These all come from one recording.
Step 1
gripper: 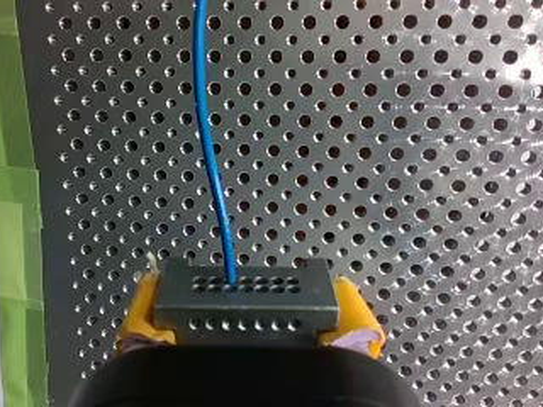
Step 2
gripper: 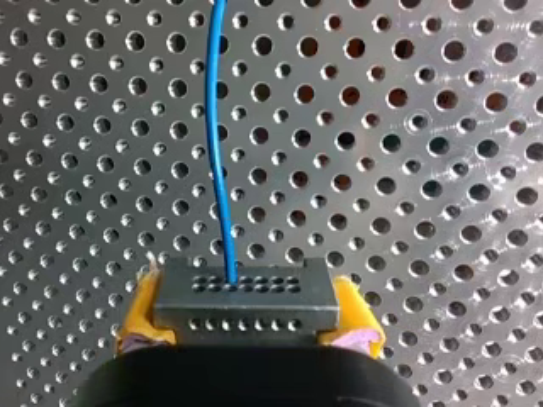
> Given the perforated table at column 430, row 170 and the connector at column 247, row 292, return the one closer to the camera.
the connector
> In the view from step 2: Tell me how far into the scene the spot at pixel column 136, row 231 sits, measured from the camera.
27.0 centimeters
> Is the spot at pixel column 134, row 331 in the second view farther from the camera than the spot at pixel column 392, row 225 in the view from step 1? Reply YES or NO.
NO
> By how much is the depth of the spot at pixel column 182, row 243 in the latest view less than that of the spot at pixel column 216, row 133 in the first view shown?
7.5 centimeters
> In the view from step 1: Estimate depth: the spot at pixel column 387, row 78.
32.9 centimeters
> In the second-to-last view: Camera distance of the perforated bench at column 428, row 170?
34.1 centimeters
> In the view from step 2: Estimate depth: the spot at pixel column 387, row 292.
26.1 centimeters
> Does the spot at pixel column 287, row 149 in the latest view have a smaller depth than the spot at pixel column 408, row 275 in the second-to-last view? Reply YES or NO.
YES
